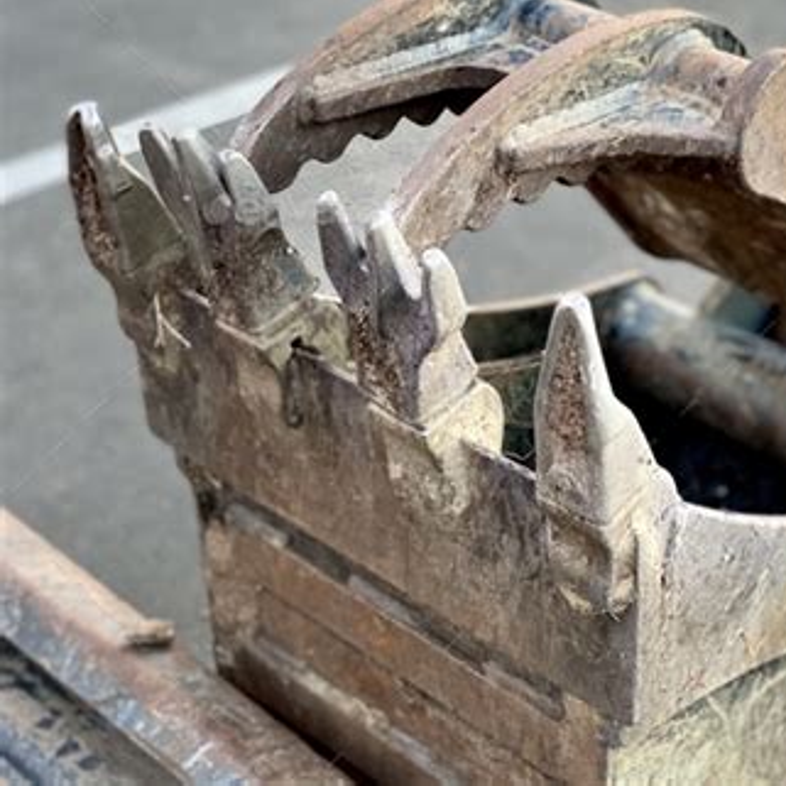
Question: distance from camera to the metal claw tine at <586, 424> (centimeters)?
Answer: The camera is 139.9 cm from the metal claw tine at <586, 424>.

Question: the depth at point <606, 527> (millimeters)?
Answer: 1426 mm or so.

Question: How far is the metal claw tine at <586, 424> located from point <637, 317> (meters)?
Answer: approx 0.697 m

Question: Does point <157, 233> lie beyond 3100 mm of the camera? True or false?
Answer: false

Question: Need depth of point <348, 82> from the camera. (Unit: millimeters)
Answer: Somewhere near 1658 mm.

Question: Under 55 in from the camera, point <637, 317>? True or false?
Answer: false

